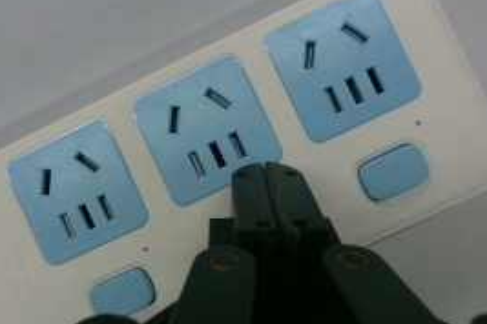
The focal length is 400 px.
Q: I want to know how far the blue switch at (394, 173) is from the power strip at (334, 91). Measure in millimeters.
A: Approximately 28 mm.
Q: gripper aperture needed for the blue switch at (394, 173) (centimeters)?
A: 1.2 cm or so.
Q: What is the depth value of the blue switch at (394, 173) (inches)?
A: It's about 4.3 in away.
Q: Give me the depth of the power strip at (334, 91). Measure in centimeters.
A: Somewhere near 11.0 cm.
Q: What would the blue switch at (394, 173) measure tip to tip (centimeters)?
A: 1.8 cm, roughly.
